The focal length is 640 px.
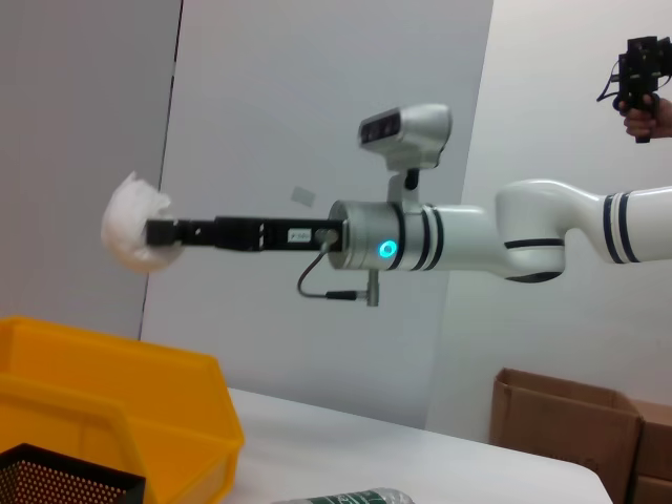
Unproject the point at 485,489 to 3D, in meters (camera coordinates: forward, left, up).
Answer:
(0.621, -0.150, -0.226)

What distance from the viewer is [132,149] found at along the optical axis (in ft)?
2.585

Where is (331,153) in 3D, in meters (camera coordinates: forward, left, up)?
(0.830, -0.003, 0.132)

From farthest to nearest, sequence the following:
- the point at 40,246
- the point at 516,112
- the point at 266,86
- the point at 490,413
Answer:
1. the point at 490,413
2. the point at 516,112
3. the point at 266,86
4. the point at 40,246

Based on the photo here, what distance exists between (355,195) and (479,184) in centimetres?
156.2

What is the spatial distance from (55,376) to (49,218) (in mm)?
190

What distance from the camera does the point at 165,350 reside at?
51.2 cm

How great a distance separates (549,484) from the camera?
657 millimetres

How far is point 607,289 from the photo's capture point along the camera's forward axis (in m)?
2.548

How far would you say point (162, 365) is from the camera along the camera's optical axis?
0.508 m

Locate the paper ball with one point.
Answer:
[132,222]

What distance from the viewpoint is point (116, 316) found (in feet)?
2.664

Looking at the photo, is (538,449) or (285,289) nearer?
(285,289)

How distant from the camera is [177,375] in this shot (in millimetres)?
505

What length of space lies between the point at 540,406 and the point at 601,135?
101.0 centimetres

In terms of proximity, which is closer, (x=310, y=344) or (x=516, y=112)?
(x=310, y=344)

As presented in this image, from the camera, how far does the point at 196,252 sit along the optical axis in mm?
866

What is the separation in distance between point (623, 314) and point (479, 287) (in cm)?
55.5
